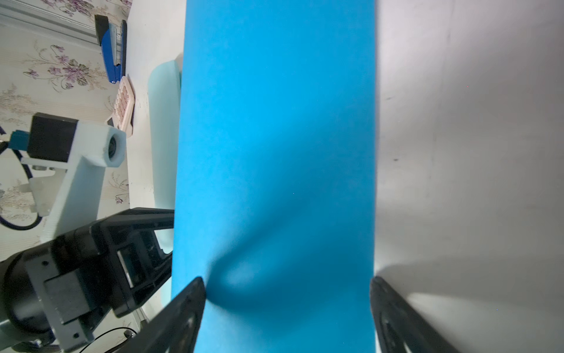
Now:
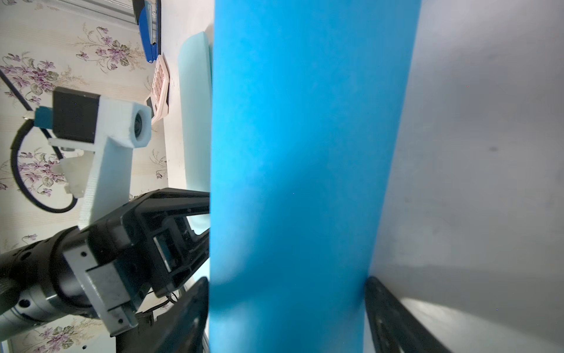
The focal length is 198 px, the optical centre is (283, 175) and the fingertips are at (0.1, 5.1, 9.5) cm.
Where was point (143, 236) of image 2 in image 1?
[107, 250]
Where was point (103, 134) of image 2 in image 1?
[78, 154]
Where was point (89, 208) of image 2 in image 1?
[54, 223]
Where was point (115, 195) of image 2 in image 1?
[82, 213]
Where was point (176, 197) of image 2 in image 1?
[144, 213]
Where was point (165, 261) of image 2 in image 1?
[128, 277]
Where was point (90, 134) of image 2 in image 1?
[64, 154]
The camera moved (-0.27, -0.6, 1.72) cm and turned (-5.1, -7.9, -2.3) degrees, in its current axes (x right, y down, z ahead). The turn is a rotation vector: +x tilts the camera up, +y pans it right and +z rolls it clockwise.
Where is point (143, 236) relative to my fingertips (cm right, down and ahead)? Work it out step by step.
In image 1: (107, 250)
Lens distortion: small, but non-square pixels can throw off triangulation
Depth ~ 13.8 cm
Right of the camera ~ -9.8 cm
Down from the camera ~ 4.0 cm
Offset = (right, down, depth) - fingertips = (-9.8, 4.0, 13.8) - (0.1, 5.1, 9.5) = (-9.9, -1.1, 4.3) cm
Between the fingers? no
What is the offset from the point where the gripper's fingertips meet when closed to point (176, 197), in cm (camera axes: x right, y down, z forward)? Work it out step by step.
In image 1: (144, 213)
Lens distortion: small
With the camera's turn undone = (144, 213) rotated by (5.1, 7.9, 2.3) degrees = (182, 188)
Shift in y = 188 - 197 = -9 px, too small to triangulate
Depth ~ 17.0 cm
Right of the camera = (x - centre x) * depth / focal length = (176 - 283) * 17.0 / 198 = -9.2 cm
Down from the camera = (y - centre y) * depth / focal length = (197 - 175) * 17.0 / 198 = 1.9 cm
Offset = (right, down, depth) - fingertips = (-9.2, 1.9, 17.0) - (0.1, 5.1, 9.5) = (-9.3, -3.2, 7.5) cm
Between the fingers? no
